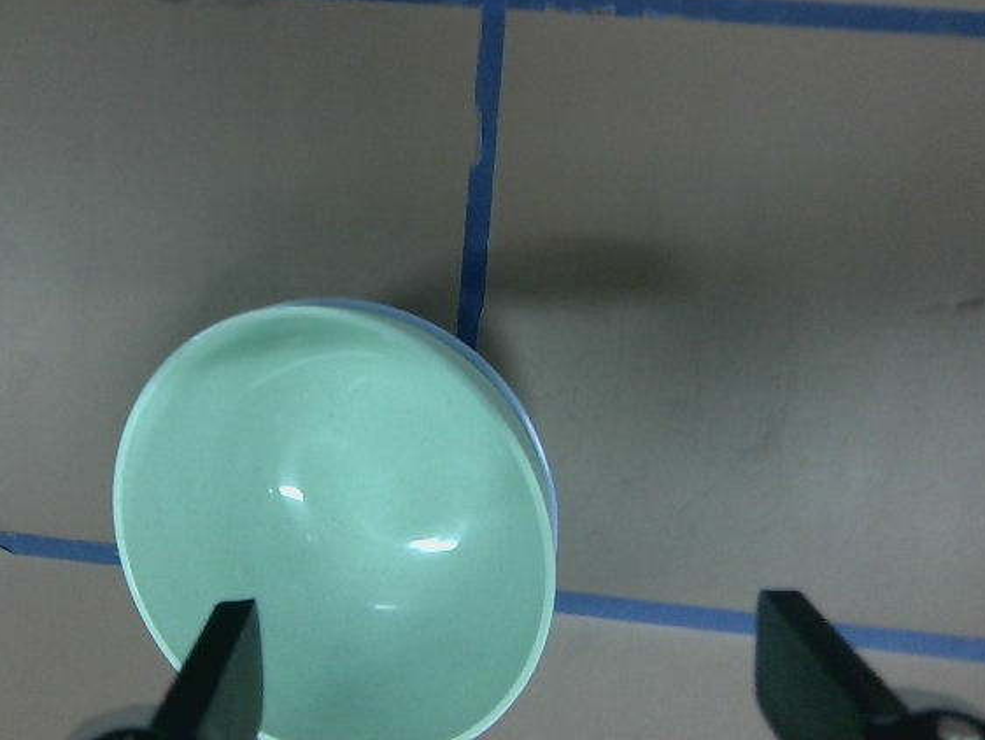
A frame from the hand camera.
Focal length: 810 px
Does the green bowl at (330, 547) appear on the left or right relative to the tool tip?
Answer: left
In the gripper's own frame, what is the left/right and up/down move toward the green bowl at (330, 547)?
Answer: 57 mm to the left and 53 mm down
